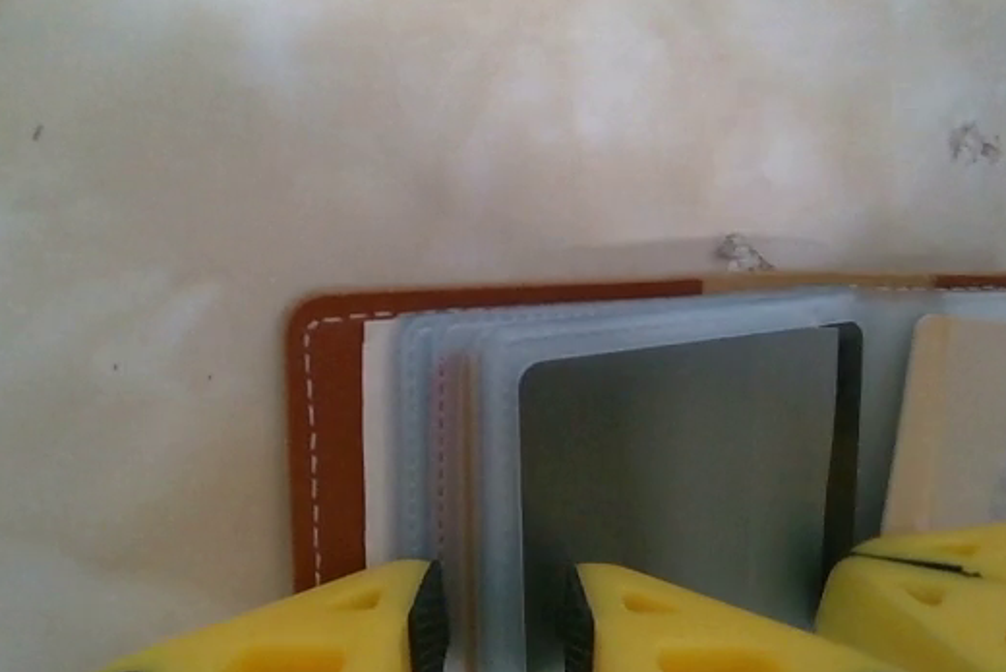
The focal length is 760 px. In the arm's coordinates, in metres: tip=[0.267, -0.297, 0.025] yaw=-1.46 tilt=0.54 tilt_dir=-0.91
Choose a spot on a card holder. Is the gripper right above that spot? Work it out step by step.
Card holder: pixel (329, 450)
Spot straight below the gripper: (499, 594)
Error right in the image ≈ -0.018 m
Error up in the image ≈ 0.018 m
Image right, in the arm's axes = (cos(yaw), sin(yaw)) = (cos(-1.46), sin(-1.46)) = (0.111, -0.994)
Image up, in the arm's axes = (-sin(yaw), cos(yaw)) = (0.994, 0.111)
Move = error right × image right + error up × image up = -0.018 × (0.111, -0.994) + 0.018 × (0.994, 0.111) = (0.016, 0.020) m
New position = tip + move = (0.267, -0.297) + (0.016, 0.020) = (0.283, -0.277) m
Length of the move = √(0.016² + 0.020²) = 0.026 m
Lined up (within 0.02 m)? 0.026 ≥ 0.02, so no
